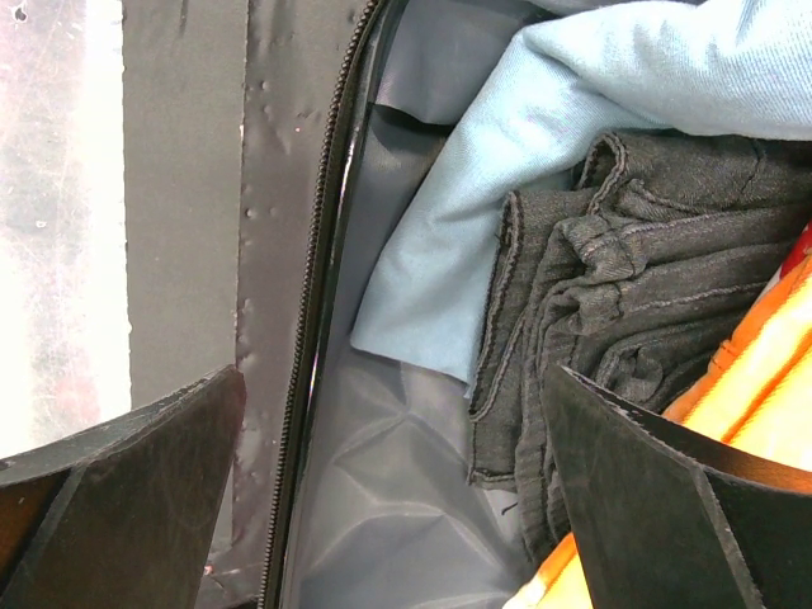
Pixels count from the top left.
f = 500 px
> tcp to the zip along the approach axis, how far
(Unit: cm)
0.6 centimetres
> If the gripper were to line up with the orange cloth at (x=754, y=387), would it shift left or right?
right
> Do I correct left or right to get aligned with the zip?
left
